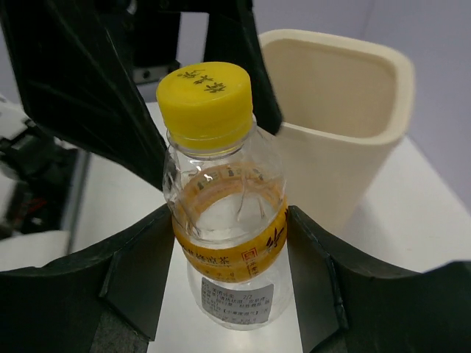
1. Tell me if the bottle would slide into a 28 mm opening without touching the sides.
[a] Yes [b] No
[b]
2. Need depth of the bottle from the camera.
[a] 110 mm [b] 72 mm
[a]
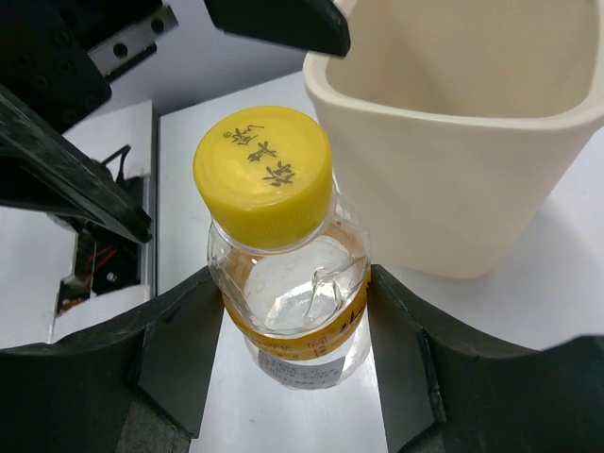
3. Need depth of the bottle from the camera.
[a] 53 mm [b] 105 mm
[b]
